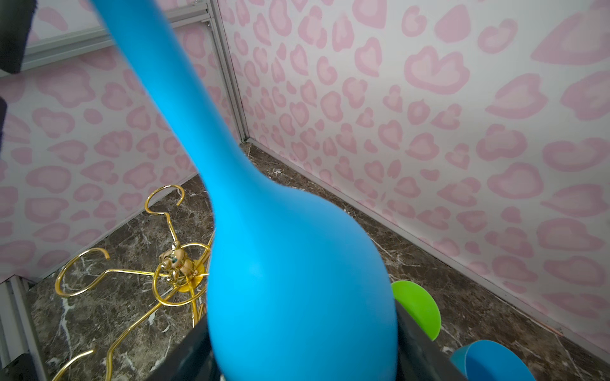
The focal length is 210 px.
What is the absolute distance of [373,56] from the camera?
1.350ft

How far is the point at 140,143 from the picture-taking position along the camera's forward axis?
0.629 meters

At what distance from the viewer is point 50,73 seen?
1.454 feet

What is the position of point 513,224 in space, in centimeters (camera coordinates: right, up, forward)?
(41.0, -6.0, 41.5)

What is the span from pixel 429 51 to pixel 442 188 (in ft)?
0.849

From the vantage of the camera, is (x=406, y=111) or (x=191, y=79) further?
(x=406, y=111)

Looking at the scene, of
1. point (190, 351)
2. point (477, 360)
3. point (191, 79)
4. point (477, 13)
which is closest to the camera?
point (191, 79)

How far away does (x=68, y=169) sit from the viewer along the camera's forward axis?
53.2cm

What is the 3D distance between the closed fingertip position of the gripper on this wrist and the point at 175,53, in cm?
9.5

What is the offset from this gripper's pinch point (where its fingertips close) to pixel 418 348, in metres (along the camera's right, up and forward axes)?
(0.038, 0.003, -0.025)

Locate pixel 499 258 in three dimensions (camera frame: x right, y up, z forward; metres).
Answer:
(0.436, -0.140, 0.472)

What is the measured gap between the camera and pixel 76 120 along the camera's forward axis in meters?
0.505

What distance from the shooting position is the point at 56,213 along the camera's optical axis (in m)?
0.552

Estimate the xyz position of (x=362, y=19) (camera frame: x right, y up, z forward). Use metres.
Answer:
(0.108, 0.295, 0.391)

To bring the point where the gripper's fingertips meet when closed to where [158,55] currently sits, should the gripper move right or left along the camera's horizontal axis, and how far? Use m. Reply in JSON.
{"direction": "left", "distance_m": 0.020}

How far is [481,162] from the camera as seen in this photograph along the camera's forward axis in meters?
0.391

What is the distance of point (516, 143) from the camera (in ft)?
1.132

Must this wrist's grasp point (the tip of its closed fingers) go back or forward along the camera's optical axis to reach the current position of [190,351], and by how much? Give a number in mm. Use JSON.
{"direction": "back", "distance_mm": 24}

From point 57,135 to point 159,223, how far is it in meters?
0.288

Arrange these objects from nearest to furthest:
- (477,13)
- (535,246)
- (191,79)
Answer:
(191,79) → (477,13) → (535,246)

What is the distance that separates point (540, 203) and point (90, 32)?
2.977 ft

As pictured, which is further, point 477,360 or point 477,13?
point 477,360

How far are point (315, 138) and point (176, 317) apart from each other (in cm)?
54.6

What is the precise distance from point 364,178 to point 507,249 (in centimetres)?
33.4

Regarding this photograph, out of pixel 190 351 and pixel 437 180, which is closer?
pixel 190 351

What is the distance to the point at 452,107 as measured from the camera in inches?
14.73

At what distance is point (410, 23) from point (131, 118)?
0.691 meters
